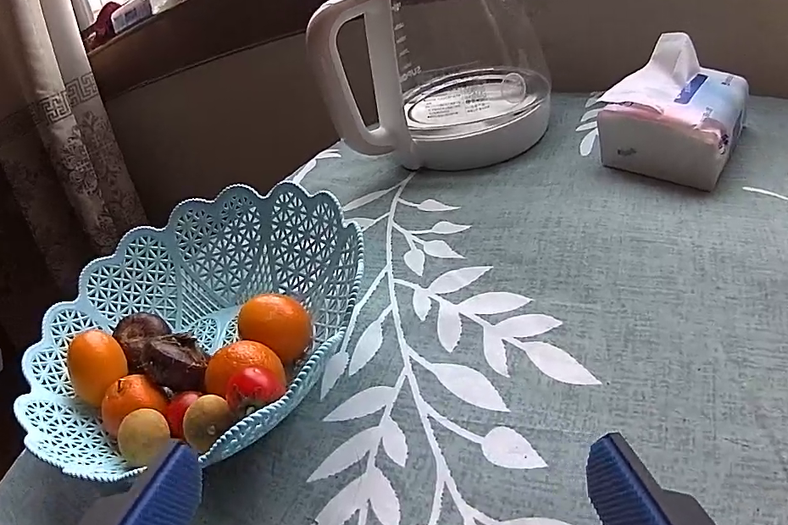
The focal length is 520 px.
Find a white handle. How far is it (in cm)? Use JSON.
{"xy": [320, 38], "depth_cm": 34.0}
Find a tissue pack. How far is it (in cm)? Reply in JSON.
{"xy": [668, 122], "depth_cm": 30.0}
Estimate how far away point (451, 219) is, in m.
0.347
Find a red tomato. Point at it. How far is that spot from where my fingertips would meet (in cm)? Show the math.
Where the fingertips would meet: pixel (398, 441), depth ≈ 12.9 cm
Red tomato: pixel (250, 389), depth ≈ 20.6 cm
Forward = object depth - fingertip depth = 20.6 - 12.9 = 7.7 cm
Right of the fingertips ≈ -6.0 cm
Down from the fingertips ≈ 0.1 cm
Straight-line distance = sqrt(forward^2 + right^2 + down^2) = sqrt(7.7^2 + (-6.0)^2 + 0.1^2) = 9.8 cm
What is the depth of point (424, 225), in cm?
34.9
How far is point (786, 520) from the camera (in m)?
0.140
